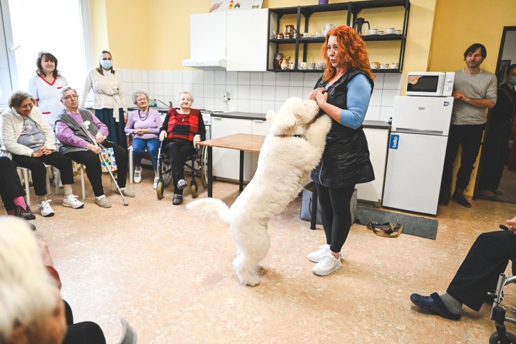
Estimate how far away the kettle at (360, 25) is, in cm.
362.3
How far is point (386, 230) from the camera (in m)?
2.939
